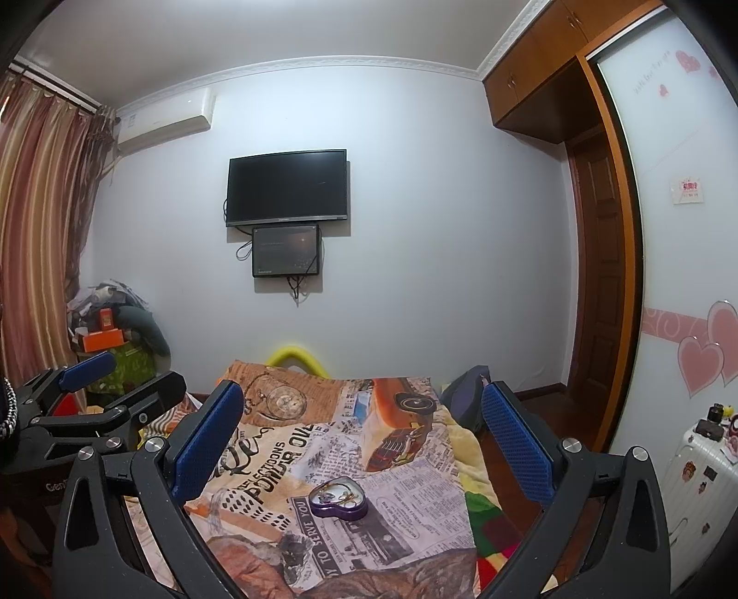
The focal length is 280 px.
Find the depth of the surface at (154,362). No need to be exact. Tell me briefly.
Looking through the camera, the surface at (154,362) is about 160 cm away.
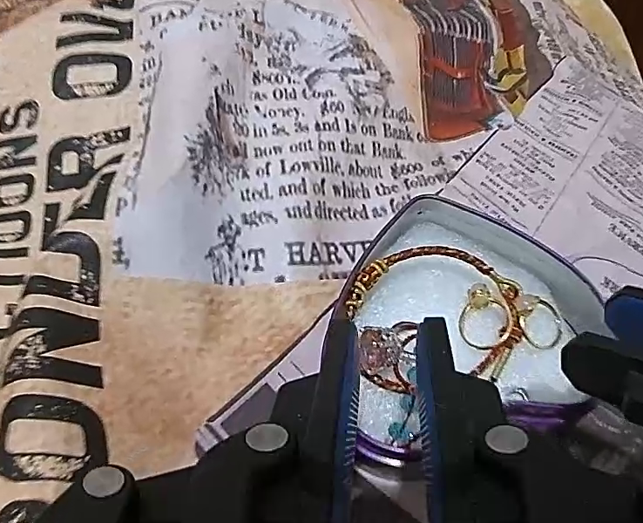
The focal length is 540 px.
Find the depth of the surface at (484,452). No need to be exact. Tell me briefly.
Looking through the camera, the surface at (484,452) is about 8 cm away.
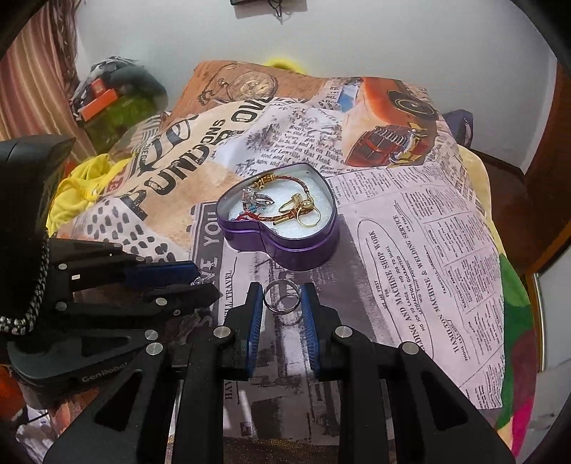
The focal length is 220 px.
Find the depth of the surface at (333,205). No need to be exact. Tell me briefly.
Looking through the camera, the surface at (333,205) is about 16 cm away.
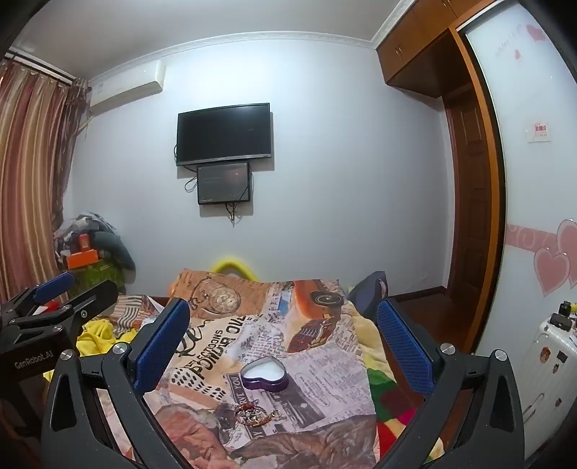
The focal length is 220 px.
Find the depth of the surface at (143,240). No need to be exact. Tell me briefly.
Looking through the camera, the surface at (143,240) is about 164 cm away.
